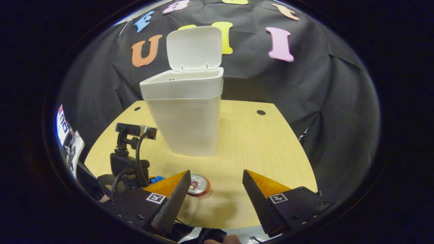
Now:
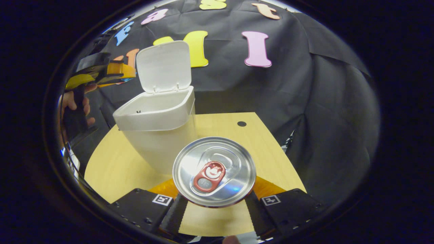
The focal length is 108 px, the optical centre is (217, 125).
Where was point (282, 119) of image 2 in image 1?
[299, 114]
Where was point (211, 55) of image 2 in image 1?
[236, 44]
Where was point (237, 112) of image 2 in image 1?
[257, 101]
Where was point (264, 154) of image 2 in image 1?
[281, 142]
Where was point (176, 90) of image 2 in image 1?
[205, 69]
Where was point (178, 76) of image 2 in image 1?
[208, 57]
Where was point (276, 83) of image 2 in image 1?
[296, 77]
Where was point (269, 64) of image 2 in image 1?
[291, 59]
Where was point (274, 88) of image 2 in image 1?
[294, 83]
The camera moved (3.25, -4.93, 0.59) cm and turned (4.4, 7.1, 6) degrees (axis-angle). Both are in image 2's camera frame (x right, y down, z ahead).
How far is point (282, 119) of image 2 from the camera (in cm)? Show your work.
Same point in image 1: (299, 114)
Lens distortion: too large to triangulate
Depth by eye ≈ 69.5 cm
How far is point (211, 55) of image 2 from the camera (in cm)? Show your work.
Same point in image 1: (236, 44)
Lens distortion: too large to triangulate
Depth by eye ≈ 48.6 cm
